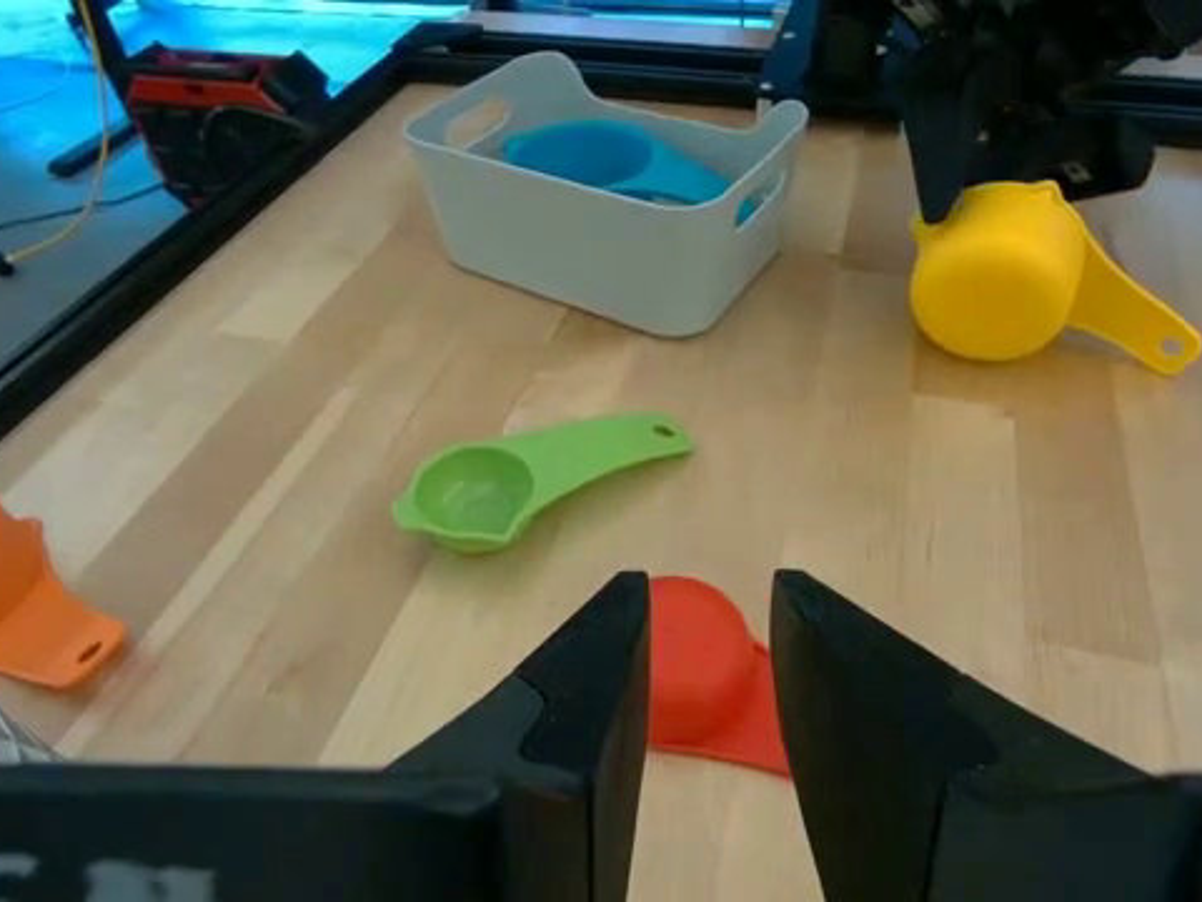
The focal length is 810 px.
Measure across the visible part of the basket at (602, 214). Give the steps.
Actual size: about 20.1 cm
Edges: (416, 156), (780, 229)
Size in pixels = sqrt((780 - 416)^2 + (229 - 156)^2) = 371 px
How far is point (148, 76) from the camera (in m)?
1.995
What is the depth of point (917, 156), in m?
0.384
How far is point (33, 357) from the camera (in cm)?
41.7
